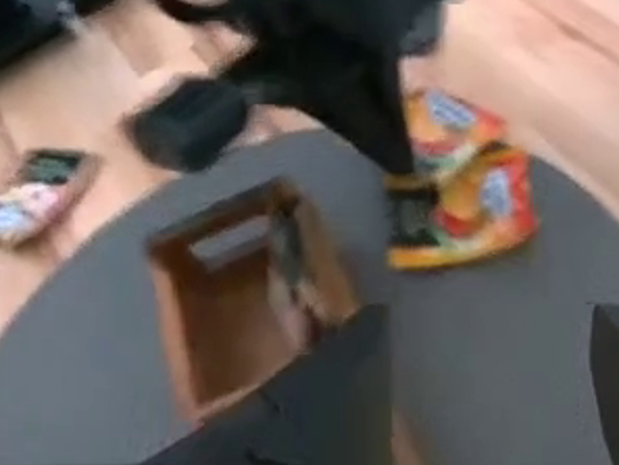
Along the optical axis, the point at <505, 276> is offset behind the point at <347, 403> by two hundred forty-one millimetres.
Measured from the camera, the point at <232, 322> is three hundred forty-four millimetres away.
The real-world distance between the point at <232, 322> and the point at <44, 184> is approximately one hundred eighty-two millimetres.
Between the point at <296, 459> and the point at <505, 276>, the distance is two hundred seventy millimetres.
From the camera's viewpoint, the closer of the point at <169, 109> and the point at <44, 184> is the point at <169, 109>.
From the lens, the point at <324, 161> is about three hundred ninety-two millimetres away.
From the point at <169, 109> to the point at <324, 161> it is one hundred fifty millimetres.
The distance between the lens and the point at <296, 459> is sixty millimetres.
